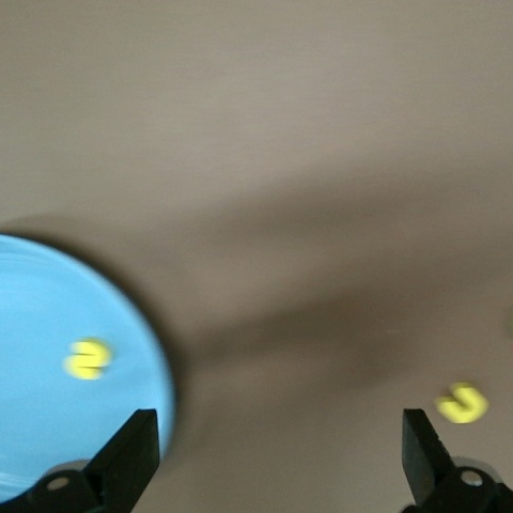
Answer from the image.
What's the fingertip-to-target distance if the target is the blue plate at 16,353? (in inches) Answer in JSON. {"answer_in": 7.8}
